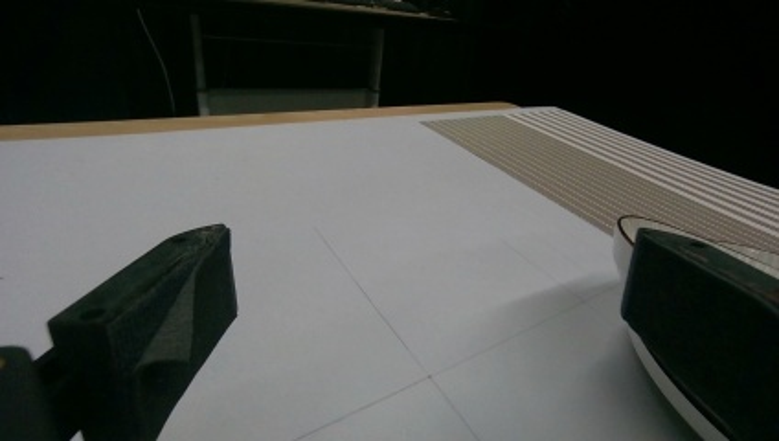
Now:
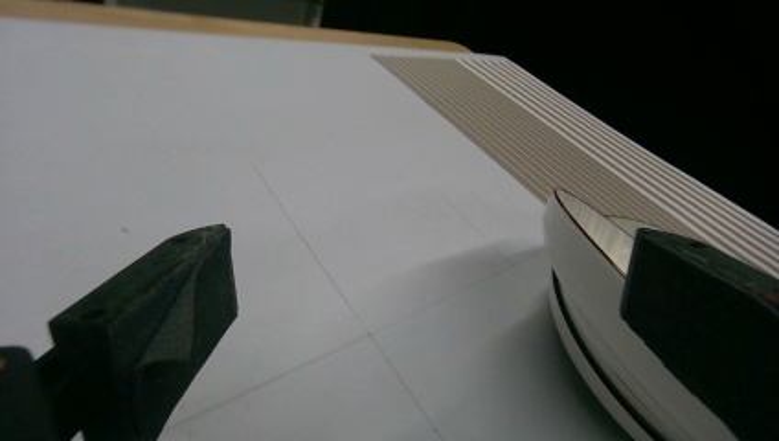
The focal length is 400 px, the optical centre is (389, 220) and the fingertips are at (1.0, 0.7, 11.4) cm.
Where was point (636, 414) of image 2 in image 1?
out of view
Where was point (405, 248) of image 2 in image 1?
[465, 292]
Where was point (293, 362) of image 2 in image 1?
[351, 406]
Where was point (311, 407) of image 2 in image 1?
out of view
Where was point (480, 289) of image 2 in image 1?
[550, 328]
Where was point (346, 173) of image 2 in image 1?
[400, 226]
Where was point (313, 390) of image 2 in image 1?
[372, 434]
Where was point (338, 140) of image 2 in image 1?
[392, 198]
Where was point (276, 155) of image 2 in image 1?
[333, 214]
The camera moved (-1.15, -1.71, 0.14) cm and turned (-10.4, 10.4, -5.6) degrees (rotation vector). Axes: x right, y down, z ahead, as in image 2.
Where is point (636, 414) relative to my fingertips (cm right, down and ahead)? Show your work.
In image 1: out of view, so can't triangulate
Depth: about 16.2 cm
Right of the camera = (x - centre x) * depth / focal length = (636 - 389) * 16.2 / 400 = 10.0 cm
Down from the camera = (y - centre y) * depth / focal length = (414 - 220) * 16.2 / 400 = 7.9 cm
Offset = (right, down, depth) - fingertips = (10.0, 7.9, 16.2) - (1.0, 0.7, 11.4) = (9.0, 7.2, 4.8) cm
Between the fingers? no
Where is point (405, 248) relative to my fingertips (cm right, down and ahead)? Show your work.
In image 1: (465, 292)
Lens distortion: small
Without the rotation = (465, 292) rotated by (10.4, -10.4, 5.6) degrees = (387, 221)
Disparity in y = 221 - 248 = -27 px
Pixels from centre = 221 - 220 = 1 px
Depth = (focal length * move down - pixels from centre * move ahead) / disparity = (400 * (-1.71) - 1 * 0.14) / (-27) = (-684 - 0.14) / (-27) = -684.14 / (-27) = 25.3 cm
Right of the camera = (x - centre x) * depth / focal length = (405 - 389) * 25.3 / 400 = 1.0 cm
Down from the camera = (y - centre y) * depth / focal length = (248 - 220) * 25.3 / 400 = 1.8 cm
Offset = (right, down, depth) - fingertips = (1.0, 1.8, 25.3) - (1.0, 0.7, 11.4) = (0.0, 1.1, 13.9) cm
Between the fingers? no
